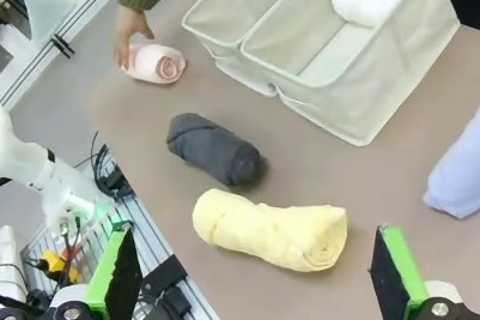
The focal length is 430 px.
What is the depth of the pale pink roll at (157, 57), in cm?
99.9
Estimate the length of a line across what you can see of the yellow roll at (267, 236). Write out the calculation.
Real span ≈ 7.1 cm
Edges: (264, 260), (272, 207)
Span in pixels = √((272 - 264)² + (260 - 207)²) = 54 px
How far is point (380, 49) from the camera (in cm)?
55.2
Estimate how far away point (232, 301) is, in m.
0.592
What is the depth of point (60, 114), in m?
3.397
